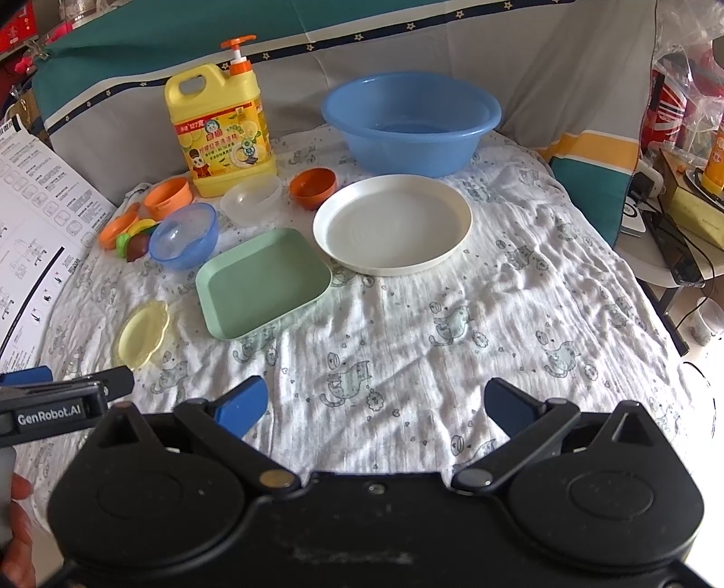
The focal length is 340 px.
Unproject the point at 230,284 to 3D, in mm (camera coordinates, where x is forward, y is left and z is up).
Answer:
(370, 168, 17)

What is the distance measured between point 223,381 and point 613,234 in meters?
0.57

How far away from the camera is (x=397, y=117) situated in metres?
0.57

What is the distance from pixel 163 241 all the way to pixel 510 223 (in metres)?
0.46

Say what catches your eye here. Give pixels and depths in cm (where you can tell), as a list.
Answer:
- green square plate (264, 282): 36.7 cm
- round white plate (392, 223): 41.1 cm
- dark orange bowl (313, 187): 46.1 cm
- yellow detergent jug (221, 131): 43.2 cm
- clear bowl (251, 198)
- large blue basin (411, 128)

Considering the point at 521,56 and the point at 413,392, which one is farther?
the point at 521,56

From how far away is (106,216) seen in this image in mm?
607

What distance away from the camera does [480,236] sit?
1.254 ft

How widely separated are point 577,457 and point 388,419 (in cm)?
21.0

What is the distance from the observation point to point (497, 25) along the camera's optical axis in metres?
0.42

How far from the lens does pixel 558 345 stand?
277mm

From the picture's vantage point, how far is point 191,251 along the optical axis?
1.189ft

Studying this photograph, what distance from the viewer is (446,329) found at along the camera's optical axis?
0.30 metres

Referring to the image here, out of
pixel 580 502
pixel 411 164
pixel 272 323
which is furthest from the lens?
pixel 411 164

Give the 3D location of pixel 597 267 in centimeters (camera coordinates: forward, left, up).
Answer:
(33.8, -26.6, 3.8)

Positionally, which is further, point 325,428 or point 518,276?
point 518,276

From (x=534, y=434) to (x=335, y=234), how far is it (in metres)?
0.37

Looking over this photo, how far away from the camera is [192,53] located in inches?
18.30
